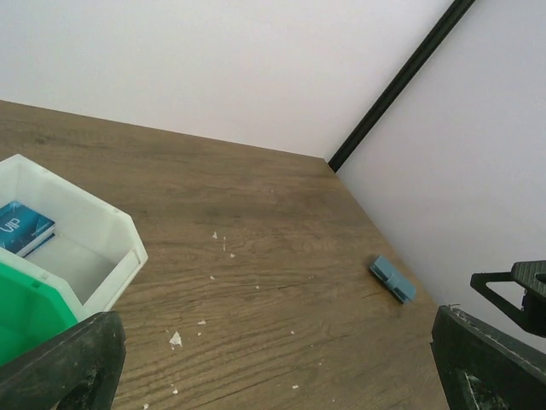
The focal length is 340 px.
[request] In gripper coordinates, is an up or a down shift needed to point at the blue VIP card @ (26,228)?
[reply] Down.
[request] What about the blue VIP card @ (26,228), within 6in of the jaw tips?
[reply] Nope.
